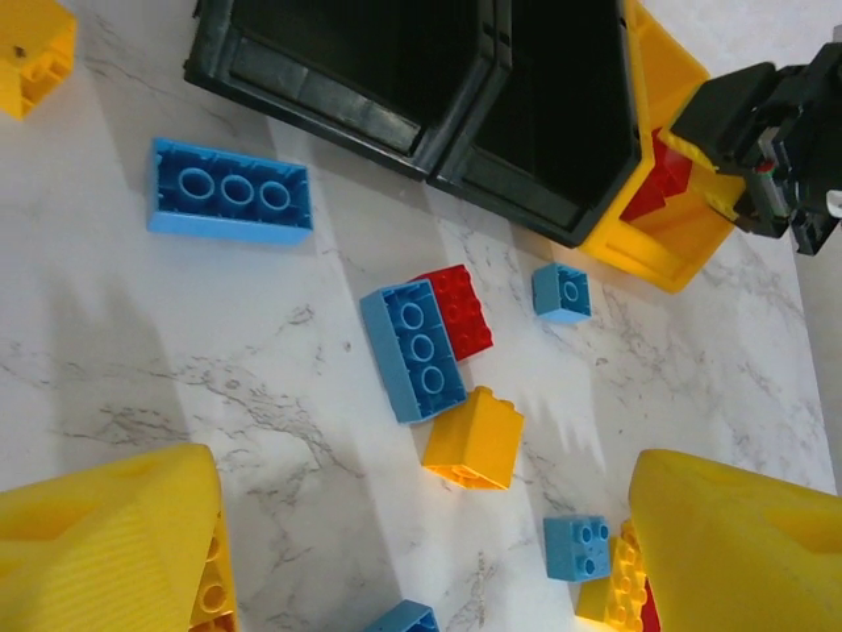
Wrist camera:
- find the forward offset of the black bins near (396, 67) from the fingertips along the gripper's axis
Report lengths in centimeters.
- 26.9 centimeters
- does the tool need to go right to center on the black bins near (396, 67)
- no
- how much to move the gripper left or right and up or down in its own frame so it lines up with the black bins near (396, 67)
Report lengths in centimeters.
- left: 1.9 centimeters, up: 5.0 centimeters
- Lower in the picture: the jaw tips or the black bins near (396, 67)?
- the jaw tips
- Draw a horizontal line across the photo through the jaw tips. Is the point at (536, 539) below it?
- yes
